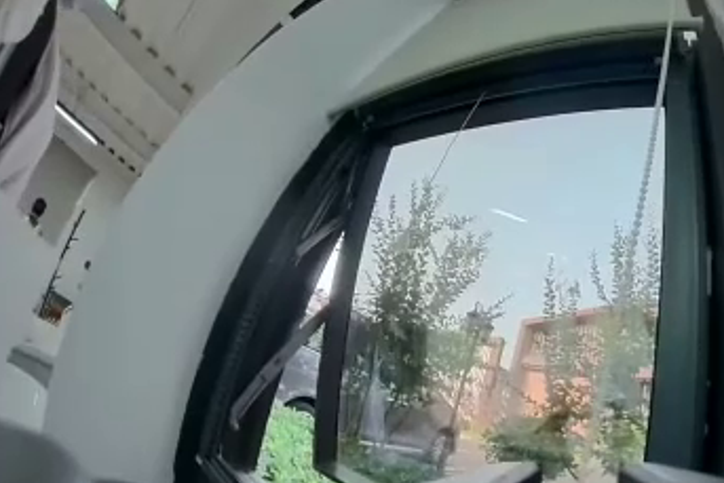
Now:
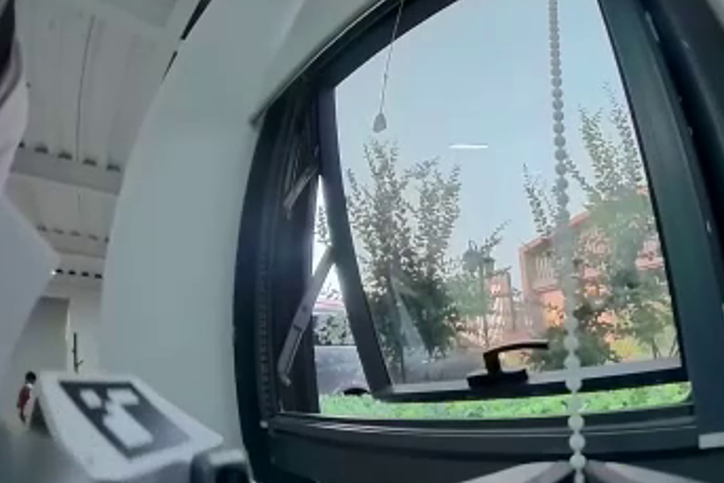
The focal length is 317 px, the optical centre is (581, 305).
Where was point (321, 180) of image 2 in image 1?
[343, 238]
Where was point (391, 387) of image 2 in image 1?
[335, 459]
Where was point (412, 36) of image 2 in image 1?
[479, 134]
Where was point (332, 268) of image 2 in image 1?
[321, 327]
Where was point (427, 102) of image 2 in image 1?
[468, 211]
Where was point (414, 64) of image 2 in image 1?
[471, 165]
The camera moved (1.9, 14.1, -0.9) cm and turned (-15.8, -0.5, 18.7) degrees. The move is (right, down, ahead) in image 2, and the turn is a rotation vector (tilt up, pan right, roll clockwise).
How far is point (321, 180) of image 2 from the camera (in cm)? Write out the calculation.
Match in image 1: (343, 238)
Lens distortion: too large to triangulate
Depth by eye ≈ 56.0 cm
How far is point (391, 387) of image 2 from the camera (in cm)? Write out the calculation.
Match in image 1: (335, 459)
Lens distortion: too large to triangulate
Depth by eye ≈ 63.0 cm
